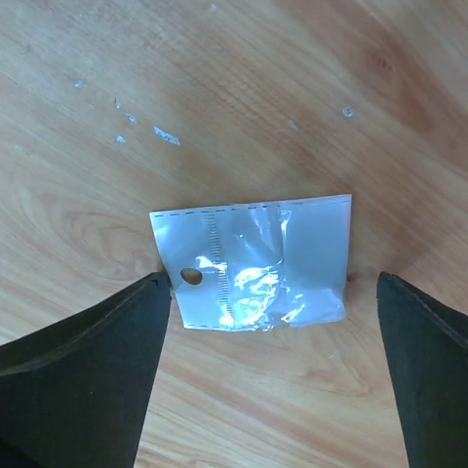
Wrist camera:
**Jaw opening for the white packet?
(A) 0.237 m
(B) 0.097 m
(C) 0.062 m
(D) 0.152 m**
(C) 0.062 m

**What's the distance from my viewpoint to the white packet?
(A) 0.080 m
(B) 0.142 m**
(B) 0.142 m

